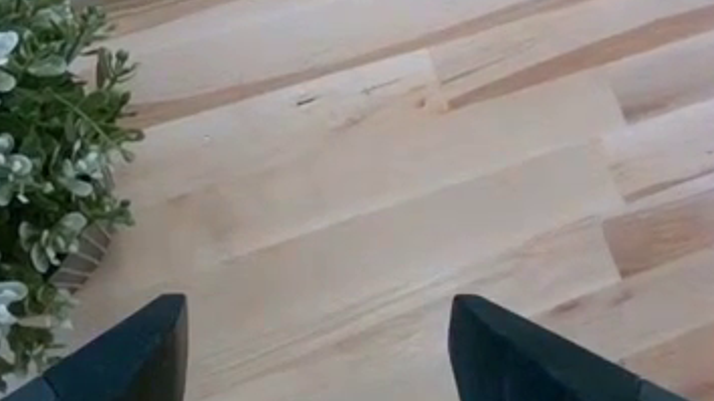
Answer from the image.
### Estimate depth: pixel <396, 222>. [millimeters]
Along the camera's viewing axis, pixel <396, 222> is 401 millimeters out.

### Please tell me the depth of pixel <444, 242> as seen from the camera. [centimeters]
From where the picture was taken, pixel <444, 242> is about 40.7 centimeters away.

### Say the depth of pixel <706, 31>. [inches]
From the lens, pixel <706, 31> is about 18.9 inches away.

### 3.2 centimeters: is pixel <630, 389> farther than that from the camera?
yep

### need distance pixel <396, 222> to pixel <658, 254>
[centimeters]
The distance separating pixel <396, 222> and pixel <658, 254> is roughly 17.4 centimeters.

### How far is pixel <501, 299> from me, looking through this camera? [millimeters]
The range from the camera to pixel <501, 299> is 411 millimeters.

